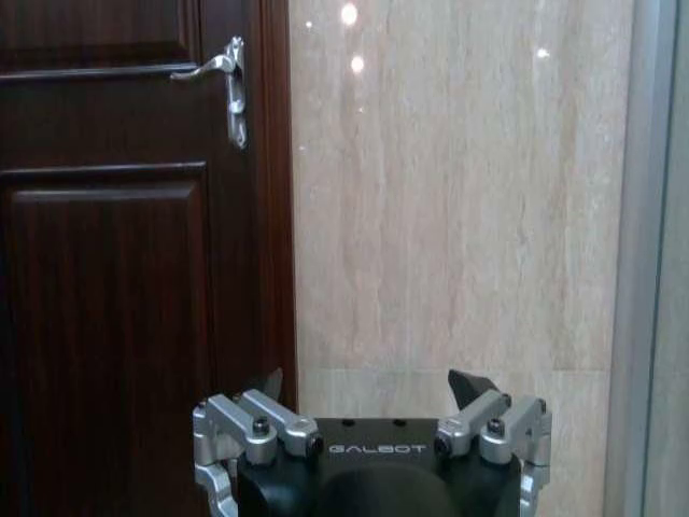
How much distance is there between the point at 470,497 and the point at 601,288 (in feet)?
1.87

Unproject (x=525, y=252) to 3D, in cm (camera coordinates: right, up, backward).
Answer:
(28.0, 1.2, -55.1)

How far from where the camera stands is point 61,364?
70.9 cm

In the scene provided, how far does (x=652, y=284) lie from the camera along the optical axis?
50.8 cm

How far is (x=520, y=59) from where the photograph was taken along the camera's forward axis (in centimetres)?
52.6

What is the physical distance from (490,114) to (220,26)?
0.49 meters

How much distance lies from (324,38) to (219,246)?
1.126 feet

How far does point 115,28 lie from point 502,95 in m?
0.69

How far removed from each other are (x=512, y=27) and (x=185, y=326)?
0.69 m

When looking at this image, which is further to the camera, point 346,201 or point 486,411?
point 346,201

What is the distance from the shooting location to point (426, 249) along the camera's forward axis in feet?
1.82

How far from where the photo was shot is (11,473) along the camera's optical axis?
2.419ft

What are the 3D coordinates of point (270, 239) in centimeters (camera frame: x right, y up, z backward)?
(-12.1, 2.7, -54.1)

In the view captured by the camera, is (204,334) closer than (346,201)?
No

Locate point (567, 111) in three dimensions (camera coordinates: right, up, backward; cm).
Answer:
(33.4, 17.3, -53.1)

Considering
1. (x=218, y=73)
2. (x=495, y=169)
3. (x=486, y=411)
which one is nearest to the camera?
(x=486, y=411)

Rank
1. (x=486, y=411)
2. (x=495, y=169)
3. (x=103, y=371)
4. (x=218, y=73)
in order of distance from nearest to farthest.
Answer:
(x=486, y=411) < (x=495, y=169) < (x=218, y=73) < (x=103, y=371)

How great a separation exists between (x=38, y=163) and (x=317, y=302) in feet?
1.95

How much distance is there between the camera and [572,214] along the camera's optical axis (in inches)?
21.45

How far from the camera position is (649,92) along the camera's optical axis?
497 mm

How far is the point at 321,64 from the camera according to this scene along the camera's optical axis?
1.759 feet

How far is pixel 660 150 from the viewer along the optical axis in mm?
495

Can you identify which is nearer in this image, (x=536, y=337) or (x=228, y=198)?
(x=536, y=337)
